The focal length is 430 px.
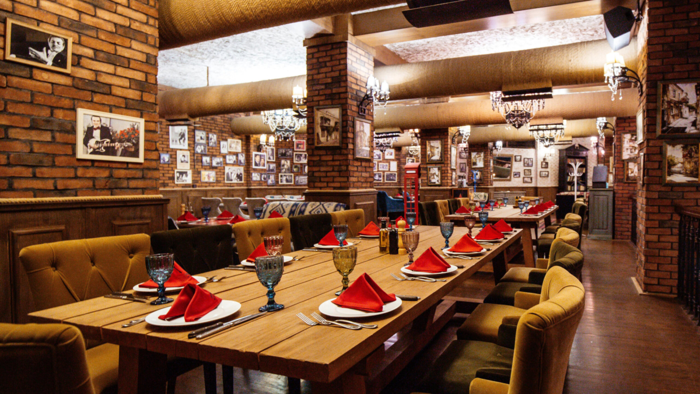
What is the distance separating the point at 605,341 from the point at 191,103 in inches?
307

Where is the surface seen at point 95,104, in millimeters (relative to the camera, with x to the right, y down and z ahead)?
(-1825, -666, 3105)

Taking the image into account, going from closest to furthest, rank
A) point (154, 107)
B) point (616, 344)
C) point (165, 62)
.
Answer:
point (616, 344)
point (154, 107)
point (165, 62)

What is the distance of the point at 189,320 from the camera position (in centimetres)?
123

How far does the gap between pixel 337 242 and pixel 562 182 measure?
53.6 ft

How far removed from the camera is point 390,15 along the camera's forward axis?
213 inches

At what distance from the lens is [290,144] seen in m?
14.0

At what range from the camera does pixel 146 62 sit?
3482 mm

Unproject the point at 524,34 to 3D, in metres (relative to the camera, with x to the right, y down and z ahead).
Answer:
(2.64, -2.46, 6.54)

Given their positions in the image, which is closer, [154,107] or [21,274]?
[21,274]

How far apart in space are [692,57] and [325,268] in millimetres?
4102

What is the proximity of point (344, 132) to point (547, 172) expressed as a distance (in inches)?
553

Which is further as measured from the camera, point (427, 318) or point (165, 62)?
point (165, 62)

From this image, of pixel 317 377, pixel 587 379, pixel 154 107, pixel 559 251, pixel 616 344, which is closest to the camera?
pixel 317 377

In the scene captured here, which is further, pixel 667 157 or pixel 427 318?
pixel 667 157

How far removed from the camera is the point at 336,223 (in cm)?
358

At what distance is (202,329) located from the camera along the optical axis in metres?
1.18

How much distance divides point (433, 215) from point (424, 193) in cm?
494

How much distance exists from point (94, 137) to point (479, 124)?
794cm

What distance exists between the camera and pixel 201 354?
110 centimetres

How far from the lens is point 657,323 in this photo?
337 centimetres

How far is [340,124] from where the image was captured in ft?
17.8

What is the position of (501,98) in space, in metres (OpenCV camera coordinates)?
(2.31, -1.49, 6.57)
